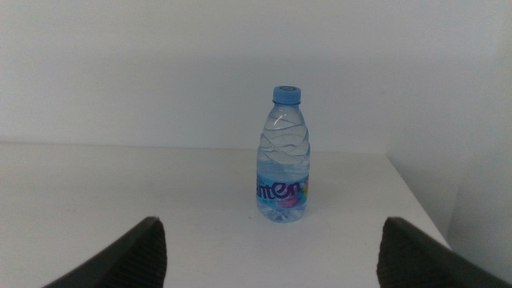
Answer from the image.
Straight-line range from the fingertips to the bottle at 282,160: twelve inches.
